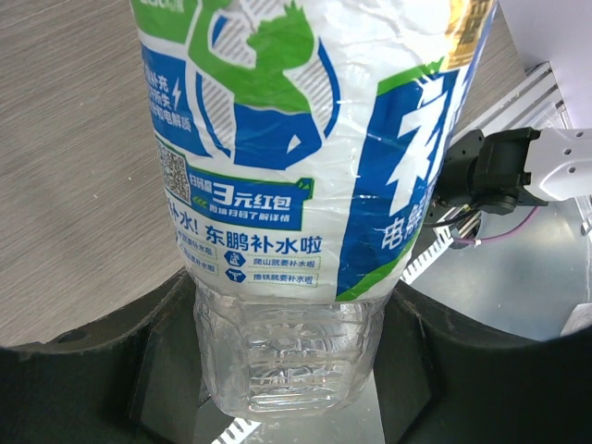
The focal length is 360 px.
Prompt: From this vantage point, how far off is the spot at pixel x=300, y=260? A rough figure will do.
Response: 8 cm.

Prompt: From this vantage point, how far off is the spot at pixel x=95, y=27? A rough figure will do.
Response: 33 cm.

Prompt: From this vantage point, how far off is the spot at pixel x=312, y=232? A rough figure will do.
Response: 7 cm.

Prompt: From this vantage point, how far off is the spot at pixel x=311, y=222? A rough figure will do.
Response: 7 cm.

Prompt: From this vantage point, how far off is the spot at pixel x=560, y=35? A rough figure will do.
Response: 57 cm.

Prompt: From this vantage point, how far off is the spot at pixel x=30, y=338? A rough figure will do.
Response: 32 cm.

